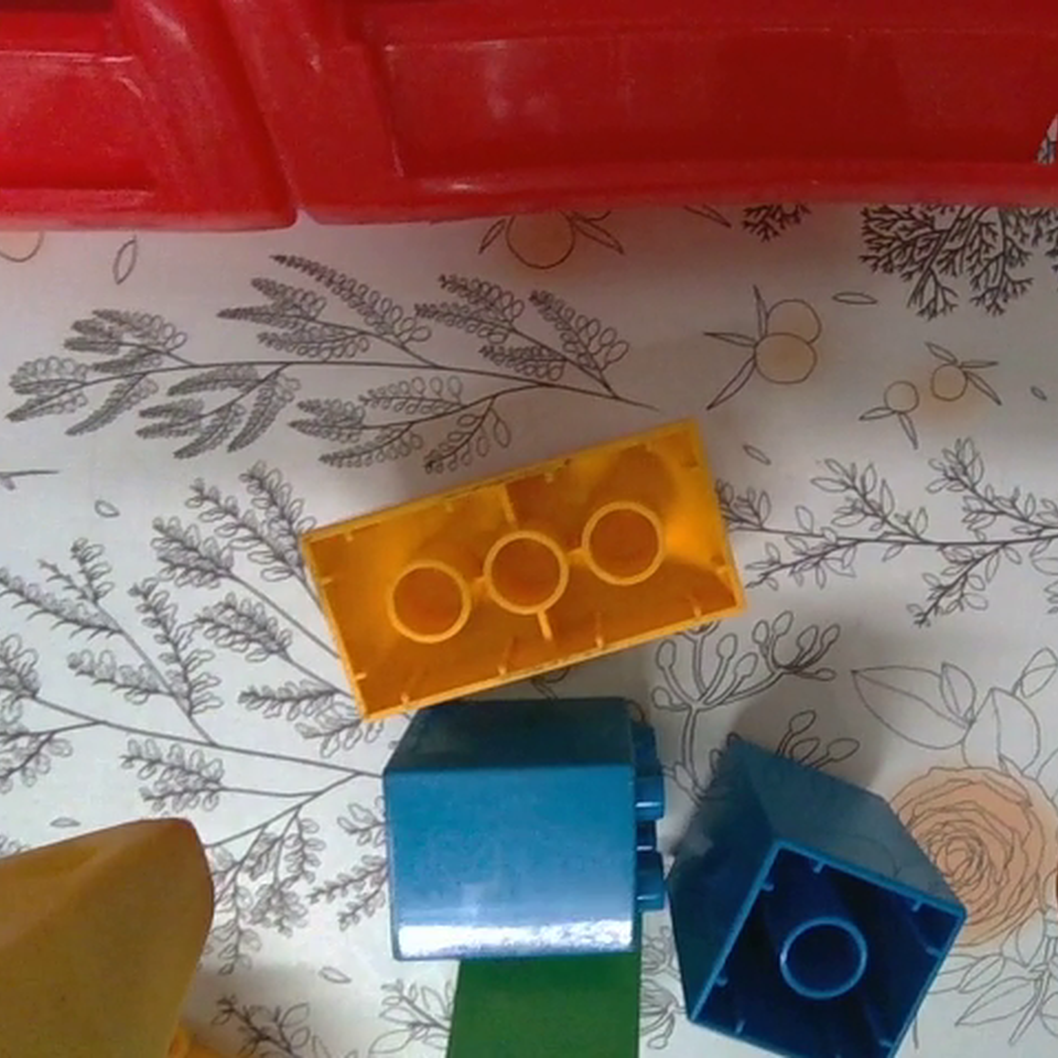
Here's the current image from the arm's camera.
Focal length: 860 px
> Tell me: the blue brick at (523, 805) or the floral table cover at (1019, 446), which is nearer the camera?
blue brick
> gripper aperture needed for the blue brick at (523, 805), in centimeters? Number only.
4.3
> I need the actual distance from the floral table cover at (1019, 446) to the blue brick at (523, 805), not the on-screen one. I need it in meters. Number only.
0.109
